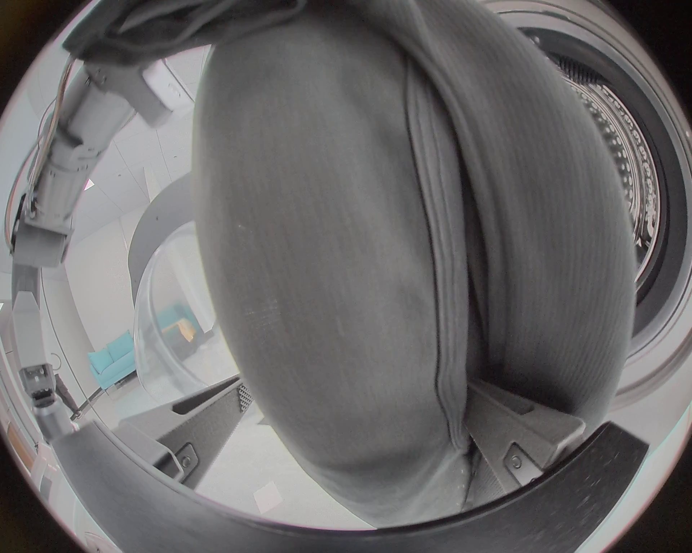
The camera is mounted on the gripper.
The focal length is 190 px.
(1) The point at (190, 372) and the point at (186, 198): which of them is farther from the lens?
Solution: The point at (190, 372)
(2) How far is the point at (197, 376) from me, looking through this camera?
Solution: 253mm
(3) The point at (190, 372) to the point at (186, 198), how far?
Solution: 292mm
